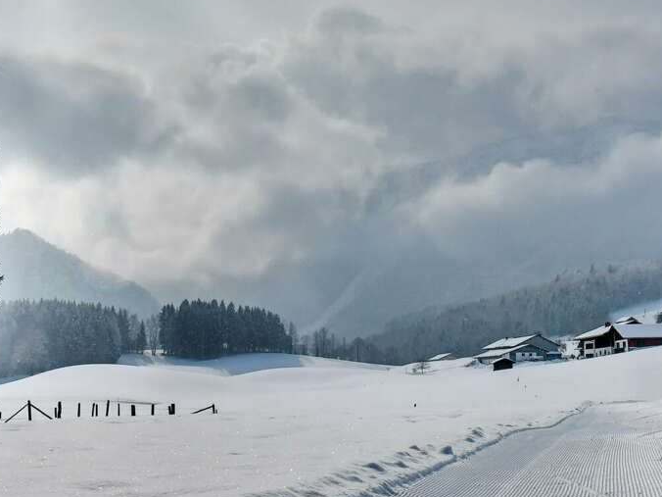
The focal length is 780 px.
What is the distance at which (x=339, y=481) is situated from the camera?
769 centimetres

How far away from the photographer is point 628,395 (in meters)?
48.7

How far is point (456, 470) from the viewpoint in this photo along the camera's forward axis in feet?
31.0

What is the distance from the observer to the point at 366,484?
25.3ft

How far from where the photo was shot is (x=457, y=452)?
11.1 meters

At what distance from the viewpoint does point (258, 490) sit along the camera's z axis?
6858mm

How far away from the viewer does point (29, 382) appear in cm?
7905

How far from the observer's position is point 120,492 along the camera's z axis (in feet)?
24.0

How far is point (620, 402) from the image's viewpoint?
36.7 meters

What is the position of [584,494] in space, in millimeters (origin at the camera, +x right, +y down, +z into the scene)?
(2348, 2223, 7146)
